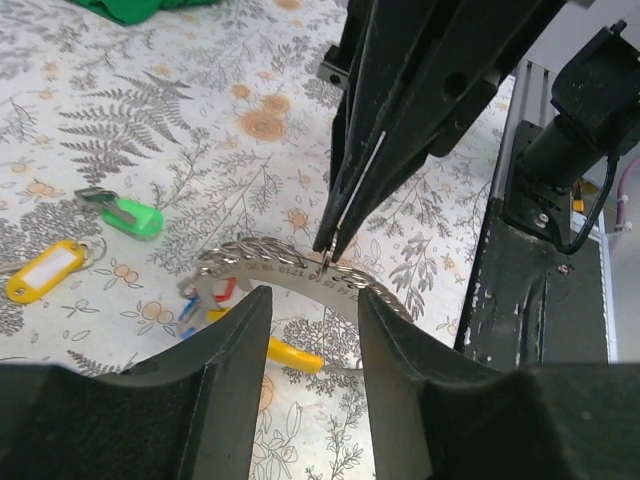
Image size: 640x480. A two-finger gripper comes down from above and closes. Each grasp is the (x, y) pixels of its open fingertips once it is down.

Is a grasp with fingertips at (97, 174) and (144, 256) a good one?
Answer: No

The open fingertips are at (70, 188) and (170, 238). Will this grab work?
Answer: Yes

